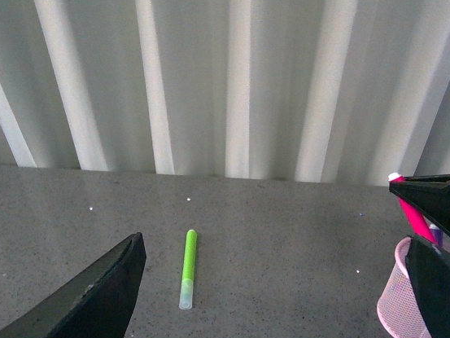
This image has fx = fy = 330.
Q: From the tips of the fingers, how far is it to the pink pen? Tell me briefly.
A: approx 270 mm
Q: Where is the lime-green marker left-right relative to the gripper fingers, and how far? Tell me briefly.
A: For the lime-green marker: 82 mm left.
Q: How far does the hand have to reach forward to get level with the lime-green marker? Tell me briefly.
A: I'd say 235 mm.
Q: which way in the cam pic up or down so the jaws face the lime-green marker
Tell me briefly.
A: Go down.
